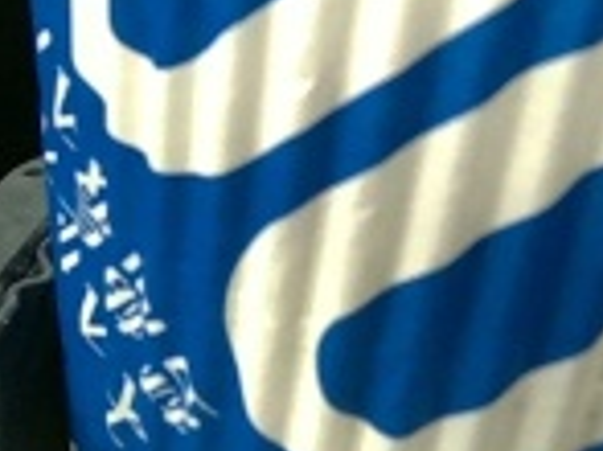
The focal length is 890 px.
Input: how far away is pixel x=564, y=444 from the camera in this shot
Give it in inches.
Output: 2.2 in
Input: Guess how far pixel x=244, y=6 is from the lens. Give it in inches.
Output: 2.0 in
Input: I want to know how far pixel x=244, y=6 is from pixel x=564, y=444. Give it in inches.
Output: 1.3 in
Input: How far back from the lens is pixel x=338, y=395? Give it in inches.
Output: 2.2 in
